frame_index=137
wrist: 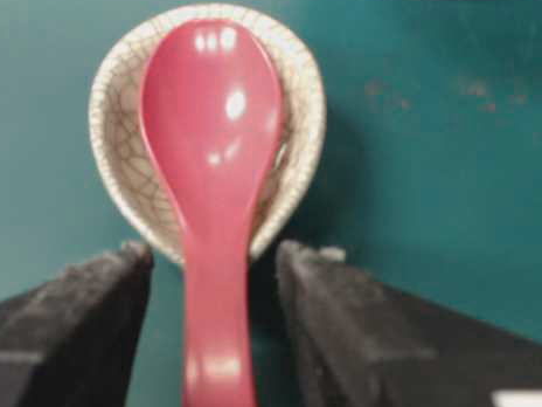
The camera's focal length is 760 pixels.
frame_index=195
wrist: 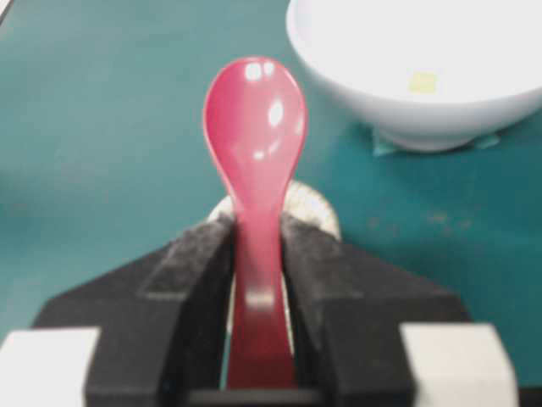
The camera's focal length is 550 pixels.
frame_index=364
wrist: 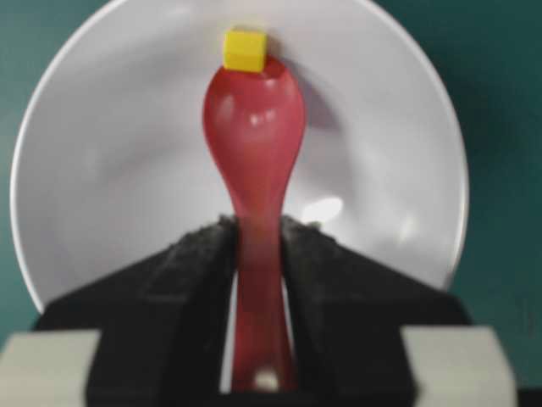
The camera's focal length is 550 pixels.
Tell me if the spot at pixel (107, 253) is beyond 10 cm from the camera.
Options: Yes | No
Yes
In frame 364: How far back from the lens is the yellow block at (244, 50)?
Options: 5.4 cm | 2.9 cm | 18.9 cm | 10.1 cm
18.9 cm
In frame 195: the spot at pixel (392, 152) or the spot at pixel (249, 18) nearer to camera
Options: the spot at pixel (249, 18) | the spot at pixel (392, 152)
the spot at pixel (392, 152)
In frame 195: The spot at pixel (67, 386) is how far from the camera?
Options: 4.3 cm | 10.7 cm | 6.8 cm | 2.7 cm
6.8 cm
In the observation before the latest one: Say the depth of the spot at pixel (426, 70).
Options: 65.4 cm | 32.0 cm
32.0 cm
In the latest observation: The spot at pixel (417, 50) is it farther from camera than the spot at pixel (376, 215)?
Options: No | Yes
No
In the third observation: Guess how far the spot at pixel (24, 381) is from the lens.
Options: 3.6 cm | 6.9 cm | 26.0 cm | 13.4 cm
6.9 cm
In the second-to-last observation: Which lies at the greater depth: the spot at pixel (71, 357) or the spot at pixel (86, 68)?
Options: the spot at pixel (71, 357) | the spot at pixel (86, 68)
the spot at pixel (86, 68)
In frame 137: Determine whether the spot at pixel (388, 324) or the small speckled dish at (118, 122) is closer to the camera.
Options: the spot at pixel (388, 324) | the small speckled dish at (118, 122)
the spot at pixel (388, 324)
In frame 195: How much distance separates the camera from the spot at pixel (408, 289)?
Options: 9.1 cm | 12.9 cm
9.1 cm
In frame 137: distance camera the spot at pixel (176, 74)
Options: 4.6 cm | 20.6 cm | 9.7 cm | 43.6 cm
20.6 cm
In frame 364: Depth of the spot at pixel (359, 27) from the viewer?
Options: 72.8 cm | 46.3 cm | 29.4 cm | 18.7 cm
18.7 cm
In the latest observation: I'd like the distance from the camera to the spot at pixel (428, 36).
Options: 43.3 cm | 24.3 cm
24.3 cm
